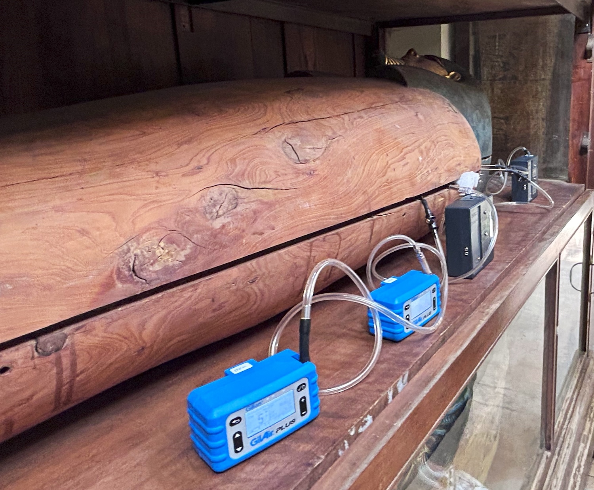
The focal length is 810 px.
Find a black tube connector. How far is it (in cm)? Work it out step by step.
Location: (304, 339)
Edges: (303, 361), (305, 318)
Apparent size = √((305 - 303)² + (361 - 318)²) = 43 px
Real size ≈ 3.8 cm
Distance = focal length · real size / apparent size = 810 · 3.8 / 43 = 71.6 cm
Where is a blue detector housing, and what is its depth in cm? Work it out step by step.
Location: (252, 408)
Edges: (192, 442), (315, 370)
Apparent size = √((315 - 192)² + (442 - 370)²) = 143 px
Real size ≈ 11.1 cm
Distance = focal length · real size / apparent size = 810 · 11.1 / 143 = 62.9 cm
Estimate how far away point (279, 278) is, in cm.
78.5
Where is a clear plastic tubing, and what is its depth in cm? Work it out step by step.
Location: (377, 331)
Edges: (272, 338), (440, 321)
Apparent size = √((440 - 272)² + (338 - 321)²) = 169 px
Real size ≈ 15.7 cm
Distance = focal length · real size / apparent size = 810 · 15.7 / 169 = 75.2 cm
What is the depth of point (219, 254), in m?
0.729
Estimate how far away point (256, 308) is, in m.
0.781
